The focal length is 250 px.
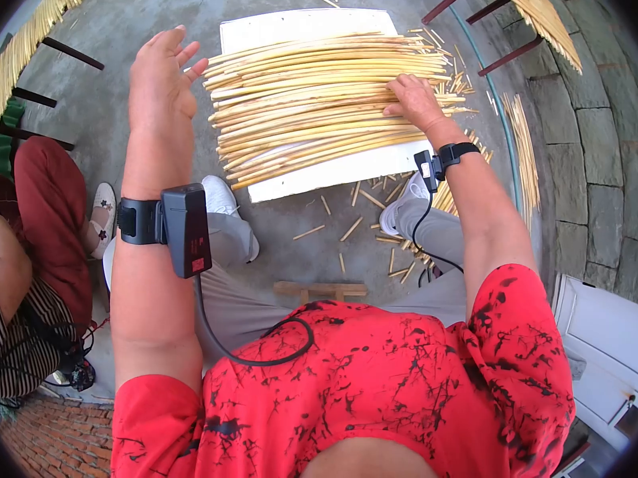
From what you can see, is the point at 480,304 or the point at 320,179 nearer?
the point at 480,304

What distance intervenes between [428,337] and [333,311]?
17.6cm

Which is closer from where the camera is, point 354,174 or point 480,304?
point 480,304

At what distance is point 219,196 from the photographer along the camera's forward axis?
60.3 cm

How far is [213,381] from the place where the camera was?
0.616 feet

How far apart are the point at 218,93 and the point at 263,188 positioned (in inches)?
8.21

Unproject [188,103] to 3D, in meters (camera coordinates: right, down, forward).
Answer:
(-0.109, -0.114, 0.161)

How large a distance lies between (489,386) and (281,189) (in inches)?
16.97

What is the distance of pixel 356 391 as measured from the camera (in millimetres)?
186

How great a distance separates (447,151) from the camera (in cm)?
31.6

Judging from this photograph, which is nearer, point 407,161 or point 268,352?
point 268,352

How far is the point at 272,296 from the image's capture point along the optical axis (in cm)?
70.9

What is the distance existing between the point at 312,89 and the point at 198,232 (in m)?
0.370

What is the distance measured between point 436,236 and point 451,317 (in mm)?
209

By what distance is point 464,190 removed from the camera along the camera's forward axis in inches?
11.78

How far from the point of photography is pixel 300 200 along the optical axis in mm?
686

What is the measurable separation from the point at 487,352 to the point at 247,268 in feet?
2.123

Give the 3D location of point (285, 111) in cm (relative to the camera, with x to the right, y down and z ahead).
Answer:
(-5.9, -22.8, 39.4)

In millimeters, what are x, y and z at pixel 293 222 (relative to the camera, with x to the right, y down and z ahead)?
(-72, -46, 698)

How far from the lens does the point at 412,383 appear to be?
0.588 ft

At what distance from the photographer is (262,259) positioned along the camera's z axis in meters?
0.695
